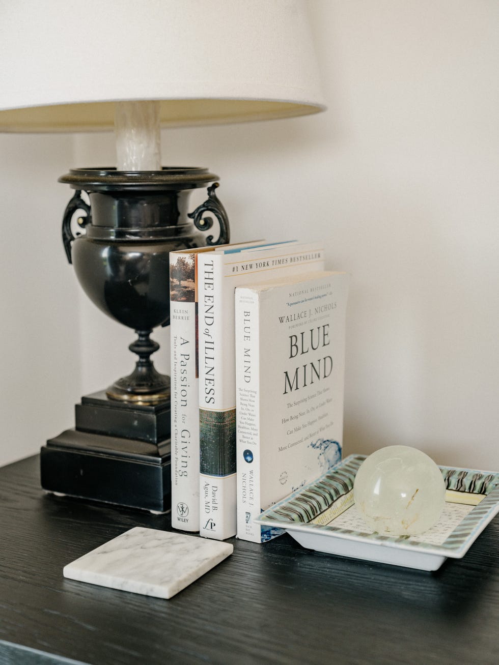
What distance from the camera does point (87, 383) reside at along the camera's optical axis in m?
1.36

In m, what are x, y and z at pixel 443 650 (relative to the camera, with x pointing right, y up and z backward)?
(0.15, -0.25, -0.58)

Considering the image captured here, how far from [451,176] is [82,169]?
49 centimetres

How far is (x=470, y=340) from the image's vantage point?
102cm

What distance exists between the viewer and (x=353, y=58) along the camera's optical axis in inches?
40.8

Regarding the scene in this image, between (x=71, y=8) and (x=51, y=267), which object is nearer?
(x=71, y=8)

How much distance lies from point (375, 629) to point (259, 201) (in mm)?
709

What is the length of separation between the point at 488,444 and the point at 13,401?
746 mm

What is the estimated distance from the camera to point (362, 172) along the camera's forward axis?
106 cm

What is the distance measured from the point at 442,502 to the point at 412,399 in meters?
0.34

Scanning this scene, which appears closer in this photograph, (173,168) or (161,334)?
(173,168)

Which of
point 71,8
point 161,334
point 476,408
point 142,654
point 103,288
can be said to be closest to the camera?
point 142,654

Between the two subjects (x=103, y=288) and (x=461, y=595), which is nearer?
(x=461, y=595)

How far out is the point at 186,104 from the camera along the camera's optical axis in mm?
1052

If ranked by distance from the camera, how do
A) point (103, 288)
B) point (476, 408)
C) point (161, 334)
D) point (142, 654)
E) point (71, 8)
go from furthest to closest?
point (161, 334) > point (476, 408) > point (103, 288) > point (71, 8) > point (142, 654)

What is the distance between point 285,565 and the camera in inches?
28.8

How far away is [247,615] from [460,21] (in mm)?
776

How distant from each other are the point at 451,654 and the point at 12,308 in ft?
2.84

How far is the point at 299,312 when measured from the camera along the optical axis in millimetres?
816

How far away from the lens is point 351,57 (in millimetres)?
1037

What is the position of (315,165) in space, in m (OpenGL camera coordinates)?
(0.10, 0.25, -1.09)

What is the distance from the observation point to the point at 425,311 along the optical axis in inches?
41.1

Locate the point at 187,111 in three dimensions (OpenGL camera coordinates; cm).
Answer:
(-9, 32, -106)
